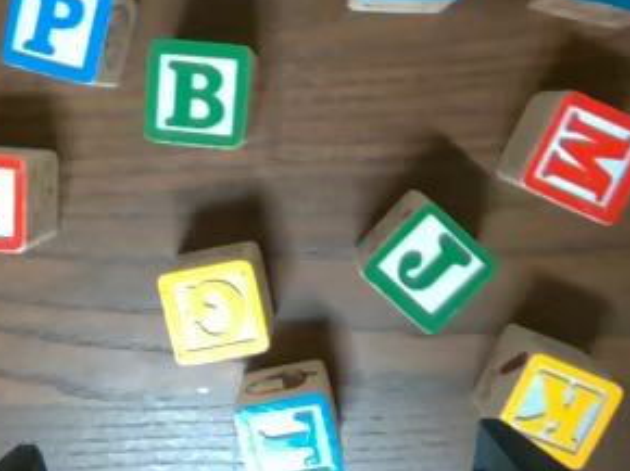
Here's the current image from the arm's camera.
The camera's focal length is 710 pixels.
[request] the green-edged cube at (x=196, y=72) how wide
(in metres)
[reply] It measures about 0.030 m.
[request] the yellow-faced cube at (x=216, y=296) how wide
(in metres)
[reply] It measures about 0.033 m.
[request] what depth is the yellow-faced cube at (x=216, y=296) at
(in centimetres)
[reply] I'd say 21.9 cm.
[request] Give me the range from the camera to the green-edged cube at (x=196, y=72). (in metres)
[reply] About 0.208 m from the camera.
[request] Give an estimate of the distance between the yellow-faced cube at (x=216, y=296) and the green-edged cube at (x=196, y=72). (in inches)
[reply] I get 2.7 in.
